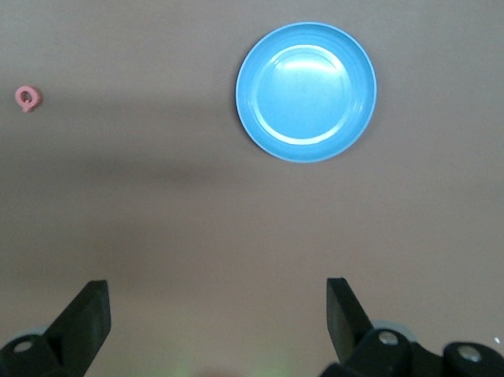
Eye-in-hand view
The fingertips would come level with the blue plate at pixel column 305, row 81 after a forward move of 384 mm.
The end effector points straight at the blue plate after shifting 104 mm to the right and 114 mm up.
